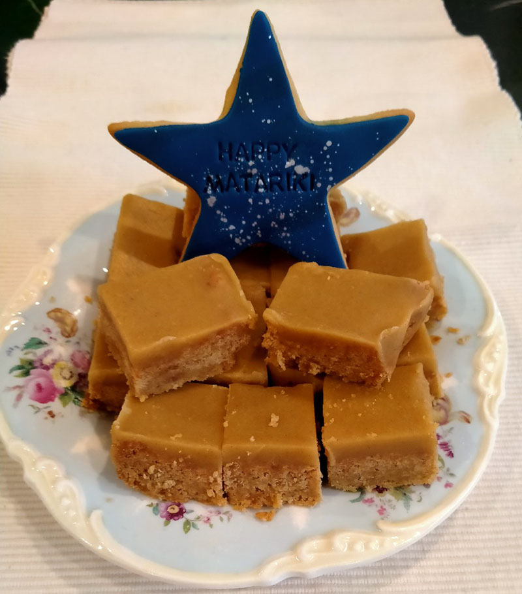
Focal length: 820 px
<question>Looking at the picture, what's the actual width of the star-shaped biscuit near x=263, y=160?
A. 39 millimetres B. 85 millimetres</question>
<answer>B. 85 millimetres</answer>
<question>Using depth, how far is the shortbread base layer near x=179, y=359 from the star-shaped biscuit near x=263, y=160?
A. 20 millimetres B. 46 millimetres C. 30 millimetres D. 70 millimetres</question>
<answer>D. 70 millimetres</answer>
